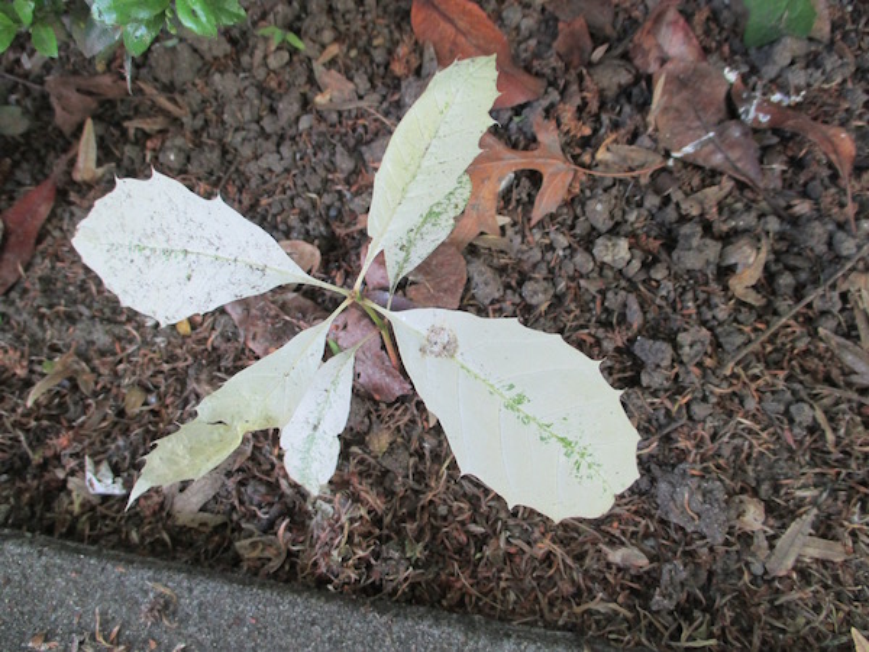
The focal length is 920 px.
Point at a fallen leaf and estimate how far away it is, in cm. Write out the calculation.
Pixel: (501, 170)
Endpoints: (449, 238), (559, 144)
Size in pixels = √((559 - 449)² + (238 - 144)²) = 145 px
Real size ≈ 6.3 cm
Distance = focal length · real size / size in pixels = 920 · 6.3 / 145 = 40.0 cm
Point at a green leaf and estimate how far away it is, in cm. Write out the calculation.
Pixel: (180, 249)
Endpoints: (78, 226), (330, 287)
Size in pixels = √((330 - 78)² + (287 - 226)²) = 259 px
Real size ≈ 9.8 cm
Distance = focal length · real size / size in pixels = 920 · 9.8 / 259 = 34.8 cm
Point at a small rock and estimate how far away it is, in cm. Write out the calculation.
Pixel: (695, 249)
Endpoints: (679, 229), (710, 268)
Size in pixels = √((710 - 679)² + (268 - 229)²) = 50 px
Real size ≈ 2.1 cm
Distance = focal length · real size / size in pixels = 920 · 2.1 / 50 = 38.6 cm
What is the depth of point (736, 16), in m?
0.411
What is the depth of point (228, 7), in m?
0.362
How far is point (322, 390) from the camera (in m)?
0.360
